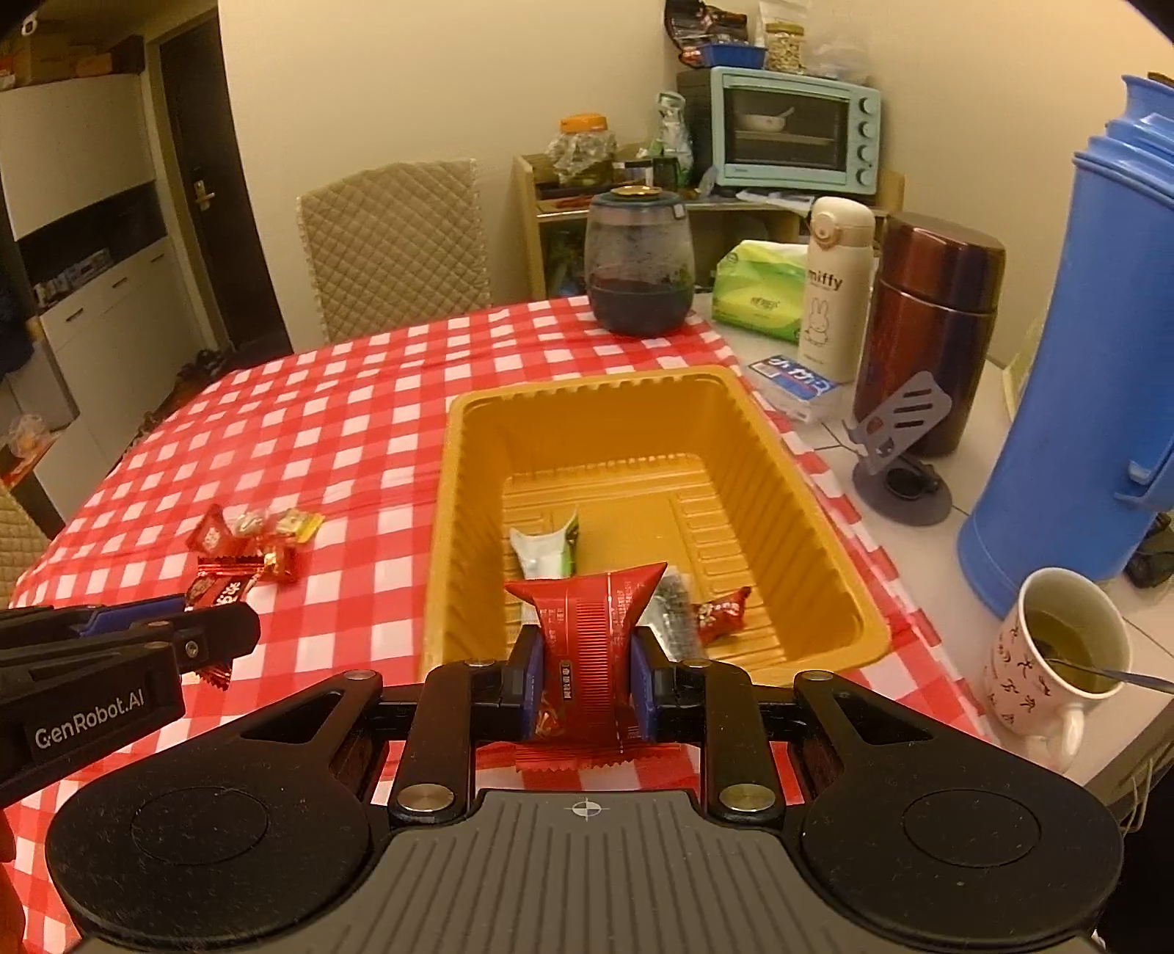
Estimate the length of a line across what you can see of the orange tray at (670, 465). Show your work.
Actual size ≈ 21.9 cm
Opposite edges: (437, 517), (832, 527)
Size in pixels = √((832 - 437)² + (527 - 517)²) = 395 px
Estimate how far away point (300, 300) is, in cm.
133.2
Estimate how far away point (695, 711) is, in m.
0.09
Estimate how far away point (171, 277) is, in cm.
218.5
